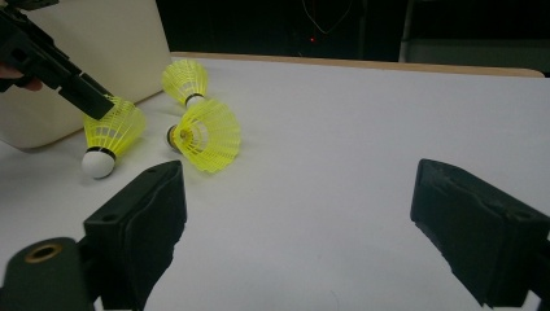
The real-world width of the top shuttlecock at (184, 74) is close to 6 cm.
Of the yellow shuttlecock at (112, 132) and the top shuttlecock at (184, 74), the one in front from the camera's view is the yellow shuttlecock.
